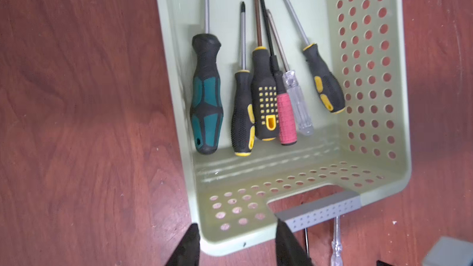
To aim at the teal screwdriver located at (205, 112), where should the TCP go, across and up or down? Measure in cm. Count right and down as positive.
[-3.2, -0.6]
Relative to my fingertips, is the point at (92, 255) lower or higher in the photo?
lower
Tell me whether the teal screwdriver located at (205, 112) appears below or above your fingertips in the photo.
above
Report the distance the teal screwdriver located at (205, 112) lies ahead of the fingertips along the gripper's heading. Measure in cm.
10.2
